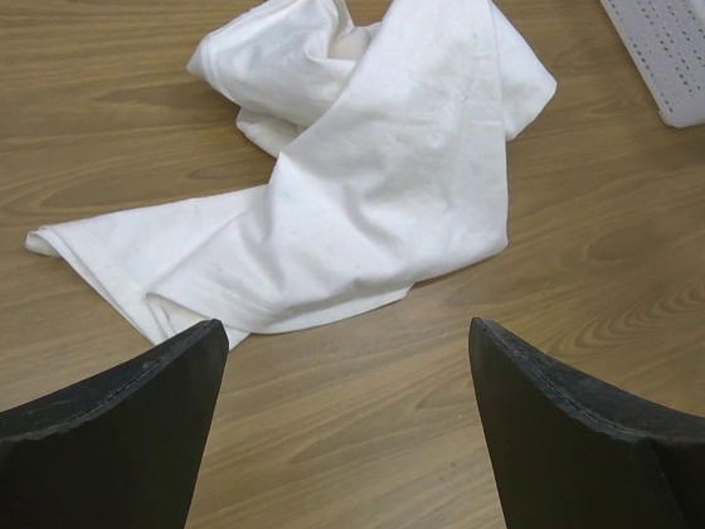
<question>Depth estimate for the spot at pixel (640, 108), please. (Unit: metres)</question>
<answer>0.530</answer>
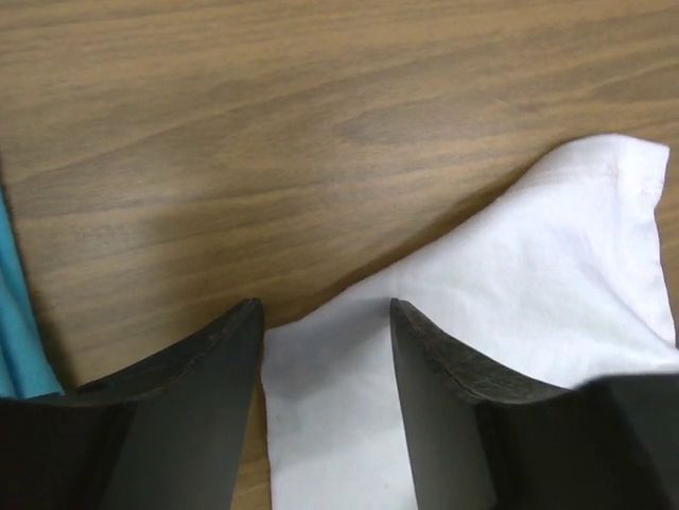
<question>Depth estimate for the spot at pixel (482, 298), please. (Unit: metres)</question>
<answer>0.162</answer>
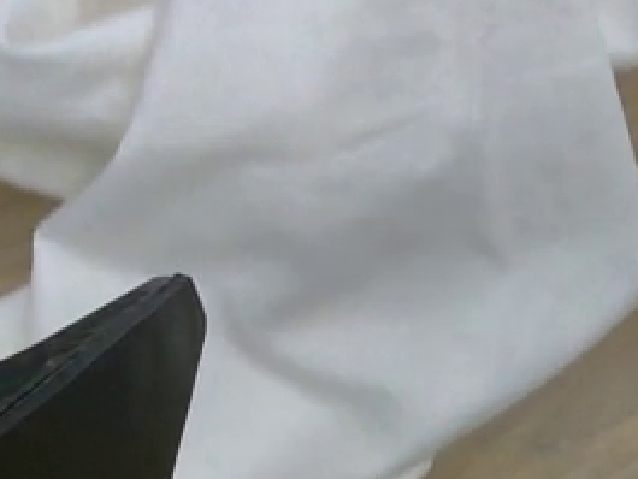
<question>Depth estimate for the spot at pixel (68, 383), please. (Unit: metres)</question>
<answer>0.106</answer>
